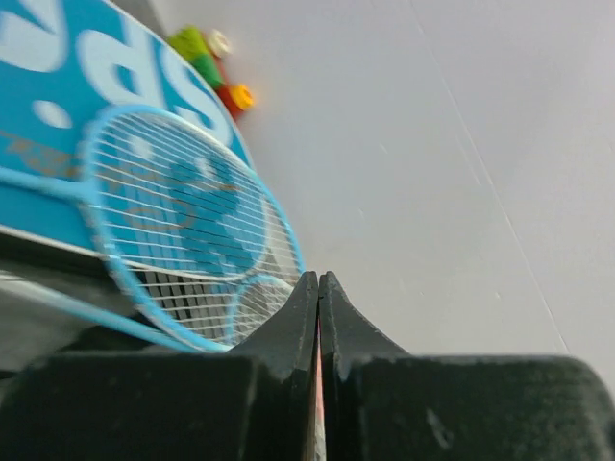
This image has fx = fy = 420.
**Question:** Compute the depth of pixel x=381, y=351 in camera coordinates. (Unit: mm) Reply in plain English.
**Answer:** Seen from the camera, pixel x=381, y=351 lies at a depth of 79 millimeters.

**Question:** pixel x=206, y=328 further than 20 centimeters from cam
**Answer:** yes

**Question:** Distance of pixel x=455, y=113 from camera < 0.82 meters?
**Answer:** yes

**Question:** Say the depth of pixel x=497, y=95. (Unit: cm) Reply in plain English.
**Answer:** The range from the camera to pixel x=497, y=95 is 39.9 centimeters.

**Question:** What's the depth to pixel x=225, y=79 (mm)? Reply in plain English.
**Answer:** Pixel x=225, y=79 lies at roughly 457 millimeters from the camera.

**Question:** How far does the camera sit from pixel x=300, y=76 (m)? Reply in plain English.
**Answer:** Pixel x=300, y=76 has a depth from the camera of 0.449 meters.

